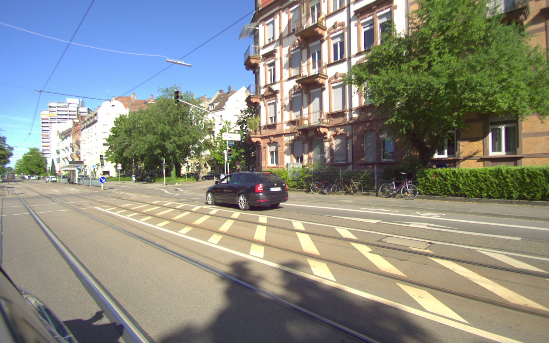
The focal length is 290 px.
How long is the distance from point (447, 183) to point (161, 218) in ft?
36.5

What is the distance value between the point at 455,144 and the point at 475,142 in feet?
3.16

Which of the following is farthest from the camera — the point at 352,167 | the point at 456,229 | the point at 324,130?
the point at 324,130

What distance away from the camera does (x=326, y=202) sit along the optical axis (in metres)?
13.0

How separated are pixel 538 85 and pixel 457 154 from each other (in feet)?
20.7

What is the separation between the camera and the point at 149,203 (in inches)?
653

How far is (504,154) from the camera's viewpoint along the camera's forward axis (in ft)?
46.6

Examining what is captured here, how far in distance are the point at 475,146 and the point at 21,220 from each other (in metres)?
20.7

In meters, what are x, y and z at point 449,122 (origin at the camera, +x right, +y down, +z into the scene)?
(7.63, -1.99, 12.10)

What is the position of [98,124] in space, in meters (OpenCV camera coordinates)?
(-44.24, -11.60, 73.32)

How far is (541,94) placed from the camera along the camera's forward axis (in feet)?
30.8

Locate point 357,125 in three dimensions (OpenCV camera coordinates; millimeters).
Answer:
(6017, -2984, 19614)

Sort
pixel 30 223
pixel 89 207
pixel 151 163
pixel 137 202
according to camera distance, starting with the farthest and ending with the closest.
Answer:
pixel 151 163 > pixel 137 202 > pixel 89 207 > pixel 30 223

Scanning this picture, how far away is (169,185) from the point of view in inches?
1495

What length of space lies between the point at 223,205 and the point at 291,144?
44.1 ft

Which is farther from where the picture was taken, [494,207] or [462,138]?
[462,138]

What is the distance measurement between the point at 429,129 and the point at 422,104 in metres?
1.51

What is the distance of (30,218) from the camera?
11.4 meters

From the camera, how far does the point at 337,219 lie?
8.73 metres

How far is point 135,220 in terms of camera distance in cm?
986

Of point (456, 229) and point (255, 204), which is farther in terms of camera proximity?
point (255, 204)

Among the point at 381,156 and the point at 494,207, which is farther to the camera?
the point at 381,156

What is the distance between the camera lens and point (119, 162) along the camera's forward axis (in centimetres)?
5509
